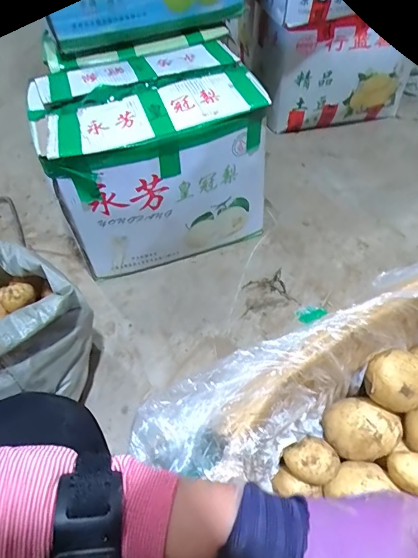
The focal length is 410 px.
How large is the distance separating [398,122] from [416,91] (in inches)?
8.69

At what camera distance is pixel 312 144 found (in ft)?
4.699

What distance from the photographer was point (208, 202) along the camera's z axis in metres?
0.947

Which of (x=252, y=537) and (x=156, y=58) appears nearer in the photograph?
(x=252, y=537)

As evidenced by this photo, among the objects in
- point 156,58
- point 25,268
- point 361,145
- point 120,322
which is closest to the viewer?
point 25,268

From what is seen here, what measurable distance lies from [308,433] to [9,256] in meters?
0.556

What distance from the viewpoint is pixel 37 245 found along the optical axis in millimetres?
1186

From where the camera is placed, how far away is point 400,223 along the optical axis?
44.88 inches

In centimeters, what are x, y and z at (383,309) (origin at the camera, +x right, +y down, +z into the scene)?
(20.2, 3.5, 47.9)

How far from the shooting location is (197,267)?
105.0 centimetres

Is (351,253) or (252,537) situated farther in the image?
(351,253)

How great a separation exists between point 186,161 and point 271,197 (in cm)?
48.4

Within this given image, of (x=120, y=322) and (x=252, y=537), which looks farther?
(x=120, y=322)

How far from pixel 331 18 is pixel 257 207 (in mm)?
635

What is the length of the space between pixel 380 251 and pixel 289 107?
0.653 meters

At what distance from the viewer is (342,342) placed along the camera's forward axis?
0.456 metres

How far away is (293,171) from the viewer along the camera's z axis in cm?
134.9

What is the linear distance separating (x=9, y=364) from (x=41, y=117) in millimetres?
571

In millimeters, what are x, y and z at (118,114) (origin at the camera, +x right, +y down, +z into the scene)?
(-188, -339, 854)

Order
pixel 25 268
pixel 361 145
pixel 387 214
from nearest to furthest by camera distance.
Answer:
pixel 25 268, pixel 387 214, pixel 361 145

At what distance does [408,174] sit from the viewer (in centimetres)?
129.0

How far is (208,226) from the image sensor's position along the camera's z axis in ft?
3.316

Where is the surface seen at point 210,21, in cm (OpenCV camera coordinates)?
(0.4, -70.0, 112.4)
